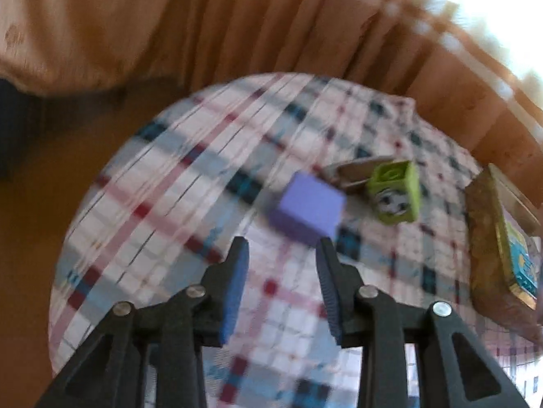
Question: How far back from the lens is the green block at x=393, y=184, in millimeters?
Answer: 167 mm

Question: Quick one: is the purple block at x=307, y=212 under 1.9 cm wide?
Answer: No

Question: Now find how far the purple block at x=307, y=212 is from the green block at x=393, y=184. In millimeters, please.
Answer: 70 mm

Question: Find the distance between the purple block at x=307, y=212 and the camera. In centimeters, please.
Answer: 15 cm

